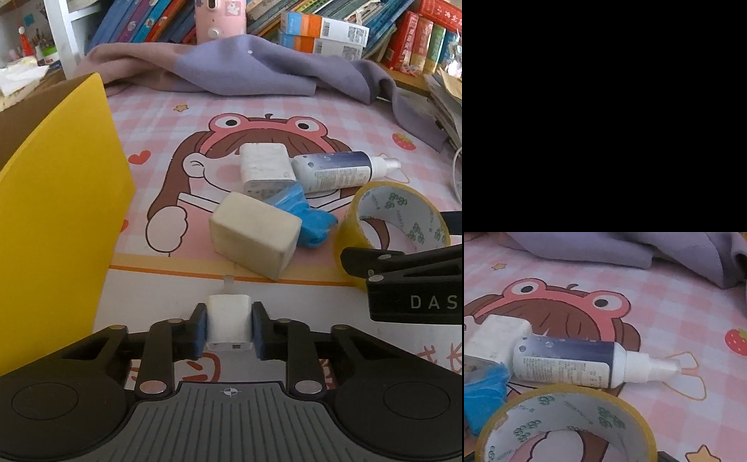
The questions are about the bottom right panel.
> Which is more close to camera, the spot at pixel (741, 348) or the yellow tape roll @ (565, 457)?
yellow tape roll @ (565, 457)
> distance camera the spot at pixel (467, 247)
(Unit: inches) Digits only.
15.7
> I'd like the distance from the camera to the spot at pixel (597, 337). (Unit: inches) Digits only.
9.6
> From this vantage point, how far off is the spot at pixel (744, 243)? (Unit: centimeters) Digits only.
28.6
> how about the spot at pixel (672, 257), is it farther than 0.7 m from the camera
no
